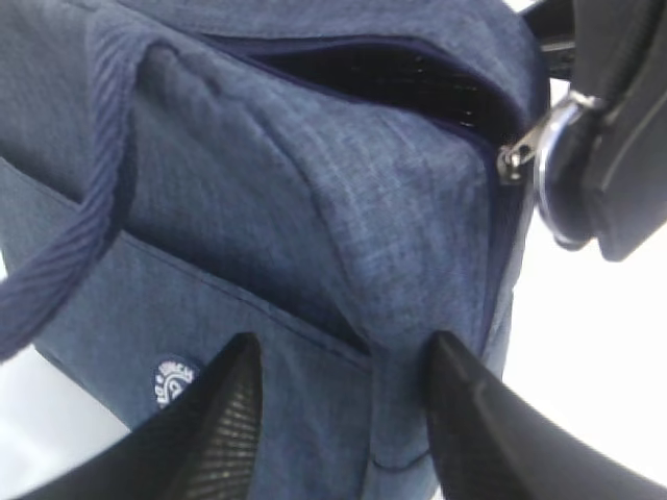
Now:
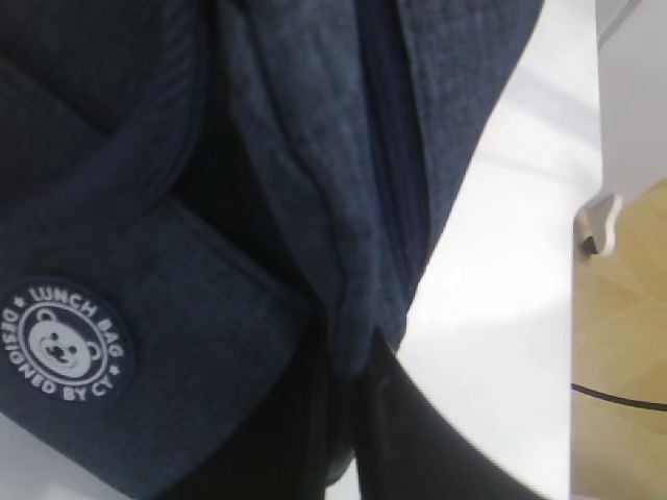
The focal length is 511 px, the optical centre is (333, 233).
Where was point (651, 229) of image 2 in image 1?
out of view
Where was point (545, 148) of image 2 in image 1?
out of view
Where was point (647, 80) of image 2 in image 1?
out of view
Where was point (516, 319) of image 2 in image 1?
out of view
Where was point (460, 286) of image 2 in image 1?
out of view
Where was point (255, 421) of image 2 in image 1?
on the gripper
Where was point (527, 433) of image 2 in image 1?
out of view
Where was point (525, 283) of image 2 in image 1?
out of view
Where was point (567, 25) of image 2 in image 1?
out of view
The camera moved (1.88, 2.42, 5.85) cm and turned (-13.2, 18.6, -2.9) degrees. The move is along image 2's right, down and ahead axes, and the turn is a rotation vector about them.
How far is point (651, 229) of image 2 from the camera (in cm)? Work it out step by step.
Same point in image 1: out of view, so can't triangulate
Depth ≈ 196.5 cm
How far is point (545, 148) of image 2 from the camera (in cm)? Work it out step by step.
Same point in image 1: out of view, so can't triangulate
Depth ≈ 34.3 cm
